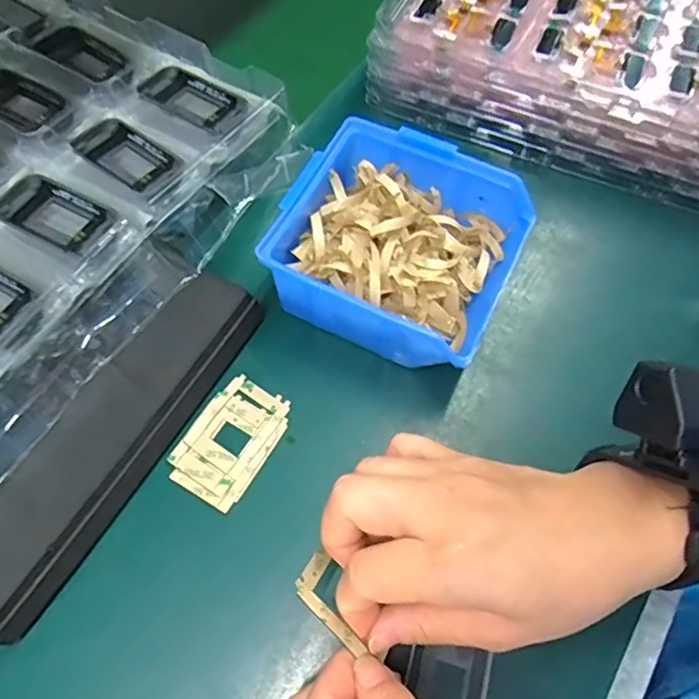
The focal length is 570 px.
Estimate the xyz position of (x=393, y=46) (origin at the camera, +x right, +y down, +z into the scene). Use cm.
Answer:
(3.1, -21.3, 39.8)

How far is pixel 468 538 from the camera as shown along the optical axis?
208 mm

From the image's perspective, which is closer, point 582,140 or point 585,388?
point 585,388

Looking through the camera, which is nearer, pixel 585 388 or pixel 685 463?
pixel 685 463

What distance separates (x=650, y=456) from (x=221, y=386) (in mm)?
232

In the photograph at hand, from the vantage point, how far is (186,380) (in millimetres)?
319

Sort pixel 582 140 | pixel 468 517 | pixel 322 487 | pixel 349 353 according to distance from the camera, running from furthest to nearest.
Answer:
pixel 582 140, pixel 349 353, pixel 322 487, pixel 468 517

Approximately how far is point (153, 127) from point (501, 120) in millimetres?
243

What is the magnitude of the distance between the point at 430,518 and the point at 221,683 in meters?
0.153

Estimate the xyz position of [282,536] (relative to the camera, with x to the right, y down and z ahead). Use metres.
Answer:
(-0.037, 0.103, 0.314)

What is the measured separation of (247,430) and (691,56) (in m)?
0.400

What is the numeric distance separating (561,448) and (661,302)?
139 mm

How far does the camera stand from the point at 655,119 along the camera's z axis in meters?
0.377

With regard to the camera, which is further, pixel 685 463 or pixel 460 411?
pixel 460 411

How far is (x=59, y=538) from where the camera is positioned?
0.281 m

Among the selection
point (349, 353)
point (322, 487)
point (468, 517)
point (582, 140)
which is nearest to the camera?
point (468, 517)

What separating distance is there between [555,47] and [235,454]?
0.349 m

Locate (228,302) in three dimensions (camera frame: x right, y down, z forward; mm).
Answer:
(-72, -28, 336)

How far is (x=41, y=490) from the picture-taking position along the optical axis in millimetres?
291

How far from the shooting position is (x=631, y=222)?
1.405 ft

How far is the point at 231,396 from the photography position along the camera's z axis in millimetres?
344

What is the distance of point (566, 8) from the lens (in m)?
0.413

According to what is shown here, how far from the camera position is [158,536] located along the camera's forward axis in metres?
0.311
